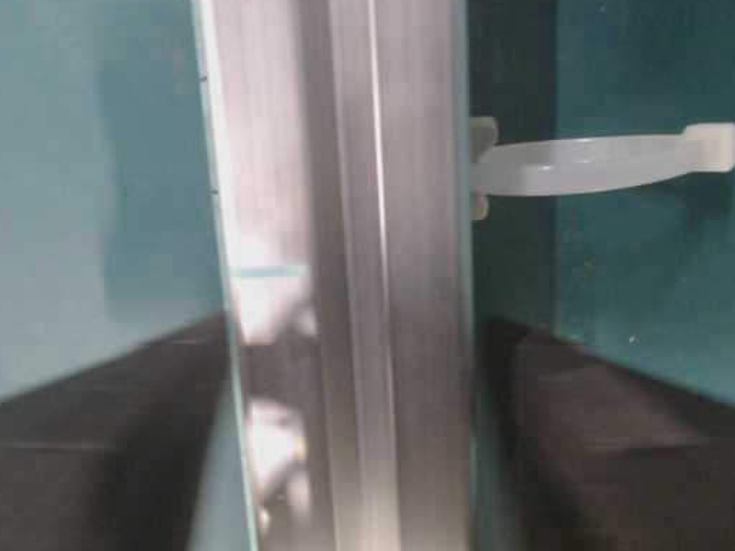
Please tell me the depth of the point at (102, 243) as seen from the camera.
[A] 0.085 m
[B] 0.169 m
B

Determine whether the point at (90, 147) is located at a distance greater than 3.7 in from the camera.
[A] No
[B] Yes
B

